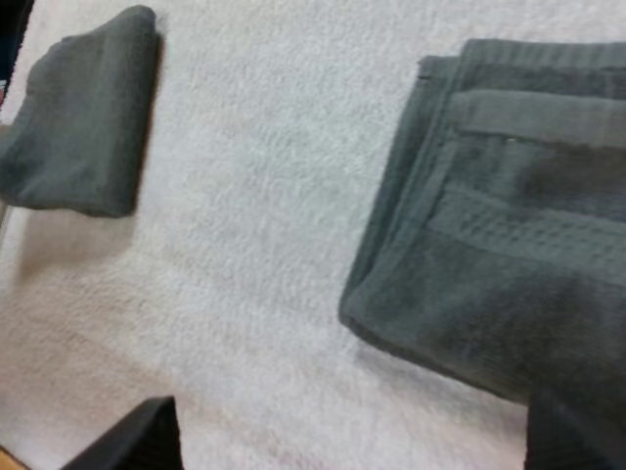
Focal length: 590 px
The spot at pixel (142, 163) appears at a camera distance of 0.444 metres.
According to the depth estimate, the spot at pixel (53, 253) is 0.493 metres from the camera.
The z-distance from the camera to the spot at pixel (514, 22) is 0.289 metres.
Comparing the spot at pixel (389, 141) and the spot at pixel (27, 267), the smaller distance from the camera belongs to the spot at pixel (389, 141).
